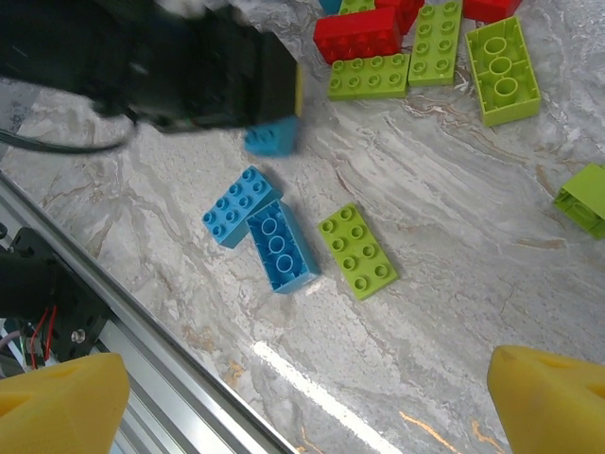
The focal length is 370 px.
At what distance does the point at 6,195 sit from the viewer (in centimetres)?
49.8

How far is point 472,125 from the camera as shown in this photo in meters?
0.25

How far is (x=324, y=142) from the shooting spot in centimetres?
30.1

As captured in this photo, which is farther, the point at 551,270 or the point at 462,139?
the point at 462,139

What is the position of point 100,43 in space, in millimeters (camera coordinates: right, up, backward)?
(-93, 84, -167)

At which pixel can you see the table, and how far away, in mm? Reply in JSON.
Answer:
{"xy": [454, 218], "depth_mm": 244}

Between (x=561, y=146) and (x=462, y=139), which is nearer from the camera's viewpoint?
(x=561, y=146)

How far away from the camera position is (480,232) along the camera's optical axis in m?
0.23

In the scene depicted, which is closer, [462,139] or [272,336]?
[462,139]

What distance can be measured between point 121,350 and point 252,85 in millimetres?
270

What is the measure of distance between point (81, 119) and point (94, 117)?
24 mm

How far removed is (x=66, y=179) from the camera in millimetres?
446

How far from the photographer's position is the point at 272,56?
22.9 cm

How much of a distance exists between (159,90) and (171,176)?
18.5 cm

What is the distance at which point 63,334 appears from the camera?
36.4 cm

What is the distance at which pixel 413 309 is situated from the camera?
0.789ft

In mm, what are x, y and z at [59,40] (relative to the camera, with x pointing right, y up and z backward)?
(-103, 79, -154)

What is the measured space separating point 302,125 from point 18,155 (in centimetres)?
44.3
